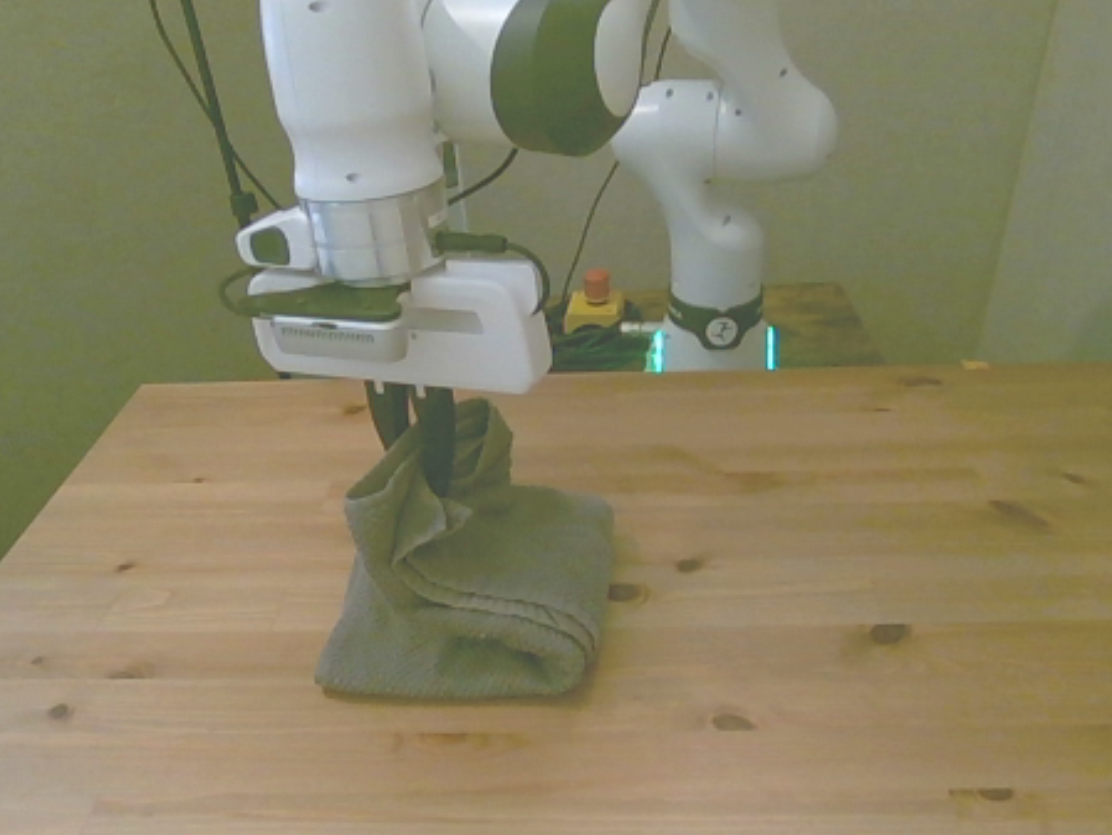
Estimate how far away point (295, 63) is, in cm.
51.0
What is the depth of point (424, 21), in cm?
56.7
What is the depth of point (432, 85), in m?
0.573
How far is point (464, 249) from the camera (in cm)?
57.4
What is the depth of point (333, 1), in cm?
49.5
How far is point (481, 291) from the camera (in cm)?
56.9
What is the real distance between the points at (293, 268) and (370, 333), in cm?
6.0
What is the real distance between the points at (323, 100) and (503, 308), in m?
0.147
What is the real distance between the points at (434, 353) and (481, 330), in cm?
3.9
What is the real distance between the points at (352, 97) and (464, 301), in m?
0.127
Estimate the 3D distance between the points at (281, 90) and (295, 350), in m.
0.176
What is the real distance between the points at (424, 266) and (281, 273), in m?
0.097
